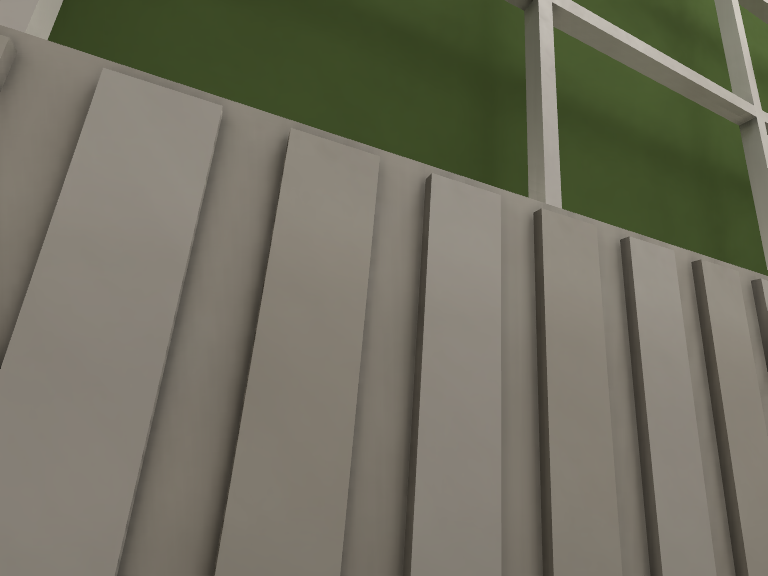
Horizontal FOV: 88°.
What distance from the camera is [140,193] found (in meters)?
0.336

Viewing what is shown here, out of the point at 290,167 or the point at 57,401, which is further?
the point at 290,167

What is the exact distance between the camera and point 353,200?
414 mm

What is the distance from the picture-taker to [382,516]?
1.206 ft

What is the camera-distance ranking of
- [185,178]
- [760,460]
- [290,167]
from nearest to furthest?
[185,178]
[290,167]
[760,460]

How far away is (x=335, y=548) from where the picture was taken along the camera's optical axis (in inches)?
13.08

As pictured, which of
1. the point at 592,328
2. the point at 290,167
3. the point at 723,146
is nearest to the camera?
the point at 290,167

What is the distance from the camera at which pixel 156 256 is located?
0.330 meters

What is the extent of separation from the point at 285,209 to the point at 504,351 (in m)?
0.289

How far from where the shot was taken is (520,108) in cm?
90.5

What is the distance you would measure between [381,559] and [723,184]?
1410 millimetres

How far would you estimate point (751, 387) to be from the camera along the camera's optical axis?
61.0cm

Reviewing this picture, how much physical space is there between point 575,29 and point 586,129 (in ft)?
0.725

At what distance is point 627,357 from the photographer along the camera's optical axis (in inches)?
21.30

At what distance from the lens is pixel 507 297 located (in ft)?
1.586

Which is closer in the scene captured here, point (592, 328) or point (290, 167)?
point (290, 167)

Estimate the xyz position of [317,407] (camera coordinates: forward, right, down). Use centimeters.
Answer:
(35.2, -5.9, 10.5)

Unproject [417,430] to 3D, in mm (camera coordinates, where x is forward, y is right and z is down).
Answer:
(386, 32, 137)

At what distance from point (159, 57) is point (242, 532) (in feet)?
2.161

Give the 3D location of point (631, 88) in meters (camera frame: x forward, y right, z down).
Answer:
(1.105, 0.683, -0.551)

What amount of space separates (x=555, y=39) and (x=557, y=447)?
102.2 cm

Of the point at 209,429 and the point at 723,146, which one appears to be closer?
the point at 209,429
